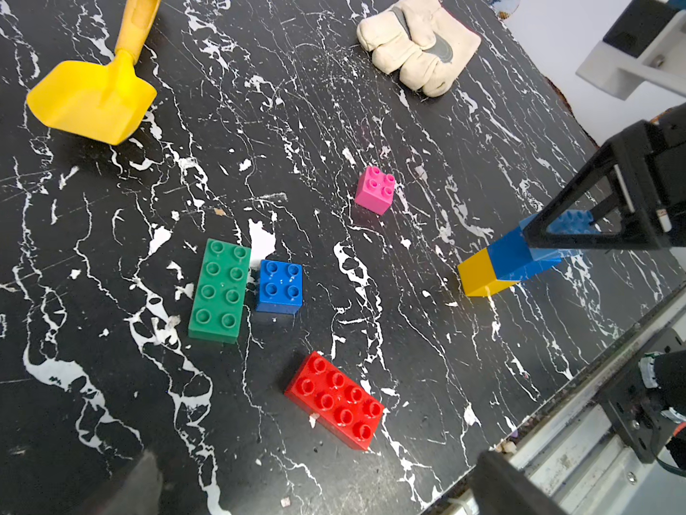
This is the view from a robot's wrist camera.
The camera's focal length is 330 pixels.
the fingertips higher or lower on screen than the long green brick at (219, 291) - lower
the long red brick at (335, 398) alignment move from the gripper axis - right: 1.1 centimeters and down: 7.5 centimeters
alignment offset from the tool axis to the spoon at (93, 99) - left: 17.3 centimeters and up: 9.5 centimeters
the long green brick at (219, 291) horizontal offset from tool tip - left: 6.6 centimeters
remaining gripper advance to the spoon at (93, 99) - 22.1 centimeters
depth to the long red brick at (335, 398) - 21.9 centimeters
